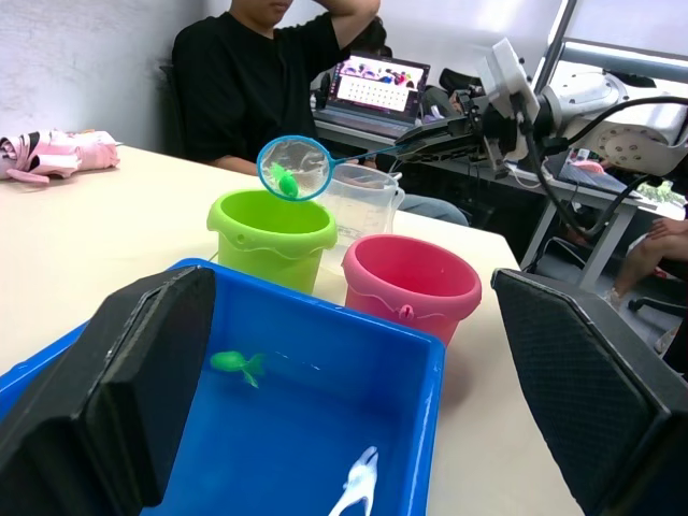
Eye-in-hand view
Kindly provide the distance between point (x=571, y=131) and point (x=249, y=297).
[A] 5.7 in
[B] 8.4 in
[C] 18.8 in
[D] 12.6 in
[D] 12.6 in
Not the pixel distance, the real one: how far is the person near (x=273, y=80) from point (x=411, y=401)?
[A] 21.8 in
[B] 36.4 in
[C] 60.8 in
[B] 36.4 in
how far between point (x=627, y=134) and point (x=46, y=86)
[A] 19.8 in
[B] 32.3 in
[B] 32.3 in
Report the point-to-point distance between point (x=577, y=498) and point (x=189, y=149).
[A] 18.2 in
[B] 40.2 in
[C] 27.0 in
[B] 40.2 in
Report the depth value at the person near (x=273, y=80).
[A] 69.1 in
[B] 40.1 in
[B] 40.1 in
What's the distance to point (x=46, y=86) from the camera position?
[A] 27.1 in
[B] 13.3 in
[A] 27.1 in
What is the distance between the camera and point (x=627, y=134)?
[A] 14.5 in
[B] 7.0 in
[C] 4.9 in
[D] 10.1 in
[A] 14.5 in
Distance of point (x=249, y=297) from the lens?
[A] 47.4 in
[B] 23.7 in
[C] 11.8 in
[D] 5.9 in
[C] 11.8 in
